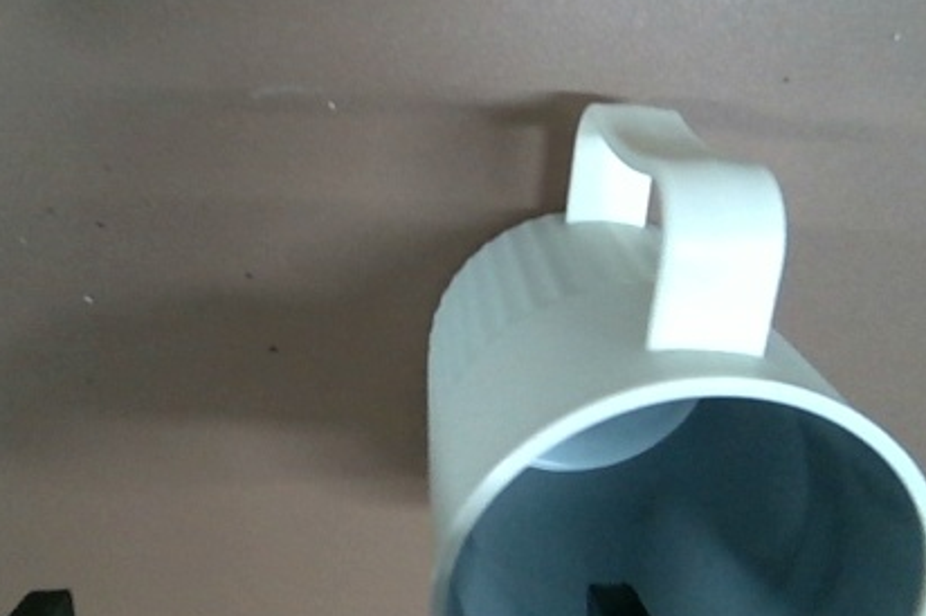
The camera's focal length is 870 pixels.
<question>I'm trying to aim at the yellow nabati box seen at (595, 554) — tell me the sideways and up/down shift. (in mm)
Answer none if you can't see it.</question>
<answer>none</answer>
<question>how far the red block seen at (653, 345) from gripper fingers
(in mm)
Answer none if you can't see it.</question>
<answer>none</answer>
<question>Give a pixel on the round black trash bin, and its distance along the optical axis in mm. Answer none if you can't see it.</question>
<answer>none</answer>
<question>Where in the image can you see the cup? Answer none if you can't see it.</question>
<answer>(567, 392)</answer>
